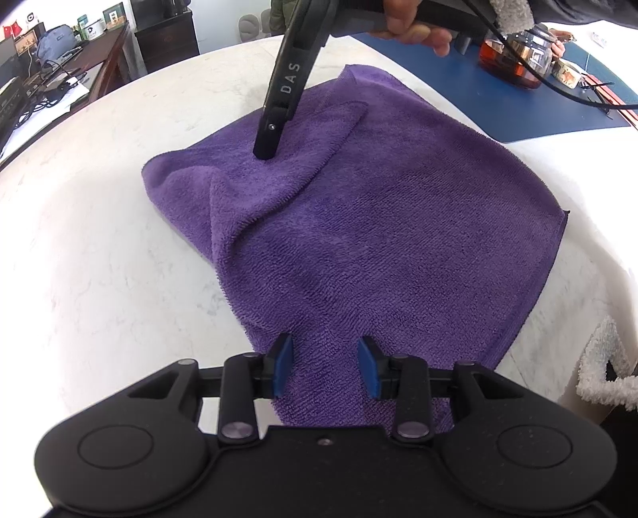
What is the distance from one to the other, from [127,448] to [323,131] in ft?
0.791

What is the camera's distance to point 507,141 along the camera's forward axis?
26.7 centimetres

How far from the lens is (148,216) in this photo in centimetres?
20.8

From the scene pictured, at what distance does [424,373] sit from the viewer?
85mm

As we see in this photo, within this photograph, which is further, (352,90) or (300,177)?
(352,90)

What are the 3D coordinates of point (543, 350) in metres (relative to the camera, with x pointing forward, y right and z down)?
(0.163, 0.153, 0.053)

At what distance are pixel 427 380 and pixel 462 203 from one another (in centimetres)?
15.1

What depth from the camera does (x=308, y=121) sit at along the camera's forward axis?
9.44 inches

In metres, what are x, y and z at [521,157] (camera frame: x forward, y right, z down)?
(0.256, 0.214, -0.128)

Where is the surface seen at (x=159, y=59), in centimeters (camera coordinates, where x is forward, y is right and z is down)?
(105.7, -85.3, -110.9)

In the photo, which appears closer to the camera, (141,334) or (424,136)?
(141,334)

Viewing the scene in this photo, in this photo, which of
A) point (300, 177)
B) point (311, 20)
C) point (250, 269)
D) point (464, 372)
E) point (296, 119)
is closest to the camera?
point (464, 372)

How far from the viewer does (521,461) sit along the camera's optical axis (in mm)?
43

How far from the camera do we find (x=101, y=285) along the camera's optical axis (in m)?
0.180

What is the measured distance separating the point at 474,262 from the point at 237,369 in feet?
0.502

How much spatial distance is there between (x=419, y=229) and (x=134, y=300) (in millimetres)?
196

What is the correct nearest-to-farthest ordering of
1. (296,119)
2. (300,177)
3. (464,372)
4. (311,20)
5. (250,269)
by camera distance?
(464,372), (311,20), (250,269), (300,177), (296,119)

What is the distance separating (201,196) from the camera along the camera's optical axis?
0.592ft

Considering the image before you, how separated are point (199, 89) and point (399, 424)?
0.406m

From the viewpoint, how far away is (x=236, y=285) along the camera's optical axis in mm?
157

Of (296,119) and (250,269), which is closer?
(250,269)

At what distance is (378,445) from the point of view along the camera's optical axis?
0.056m

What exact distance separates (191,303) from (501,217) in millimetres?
222
